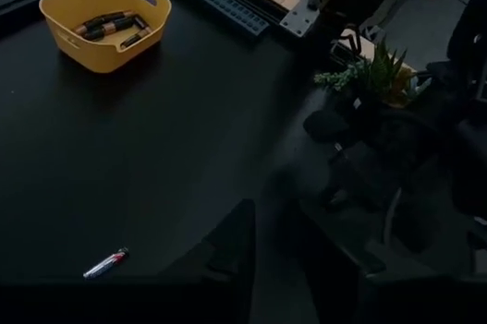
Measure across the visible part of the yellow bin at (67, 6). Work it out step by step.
Physical size ≈ 14.0 cm
Edge pixels: (52, 32), (163, 32)
Size in the image = 163 − 52 = 111 px
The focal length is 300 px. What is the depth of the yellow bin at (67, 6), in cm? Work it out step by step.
Depth = focal length × physical size / size in the image = 300 × 14.0 / 111 = 37.8 cm
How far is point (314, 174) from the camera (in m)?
0.43
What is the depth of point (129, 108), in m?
0.39
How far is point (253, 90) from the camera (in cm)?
47.6
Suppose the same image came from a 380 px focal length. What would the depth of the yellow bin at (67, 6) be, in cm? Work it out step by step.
Depth = focal length × physical size / size in the image = 380 × 14.0 / 111 = 47.9 cm
